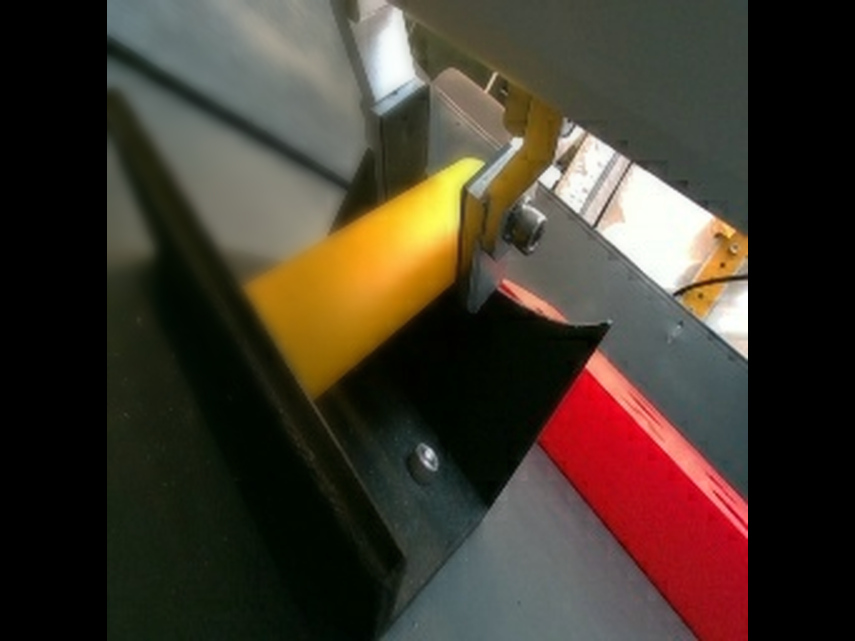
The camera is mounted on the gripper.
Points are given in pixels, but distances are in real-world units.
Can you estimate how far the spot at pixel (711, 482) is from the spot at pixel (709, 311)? 31.4 centimeters
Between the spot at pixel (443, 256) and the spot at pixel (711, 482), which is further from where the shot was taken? the spot at pixel (711, 482)
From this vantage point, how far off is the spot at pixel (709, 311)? 52.7 centimeters
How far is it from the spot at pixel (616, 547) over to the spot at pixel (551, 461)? 5.1 centimeters
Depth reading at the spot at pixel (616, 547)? 23.1 centimeters
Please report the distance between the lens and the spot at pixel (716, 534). 21.4 centimeters
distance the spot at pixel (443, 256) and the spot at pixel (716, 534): 20.7 centimeters
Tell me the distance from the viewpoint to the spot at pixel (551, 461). 25.7 centimeters
